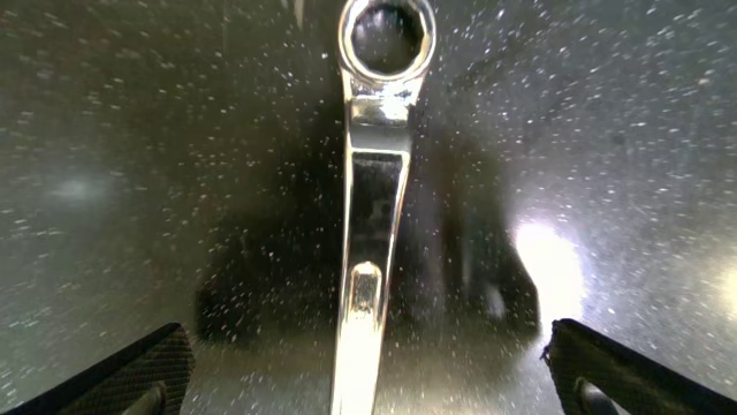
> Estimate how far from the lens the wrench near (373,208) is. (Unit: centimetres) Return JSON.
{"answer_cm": 9.9}
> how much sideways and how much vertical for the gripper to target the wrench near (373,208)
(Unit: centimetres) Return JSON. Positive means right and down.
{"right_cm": 0.2, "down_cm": -3.1}
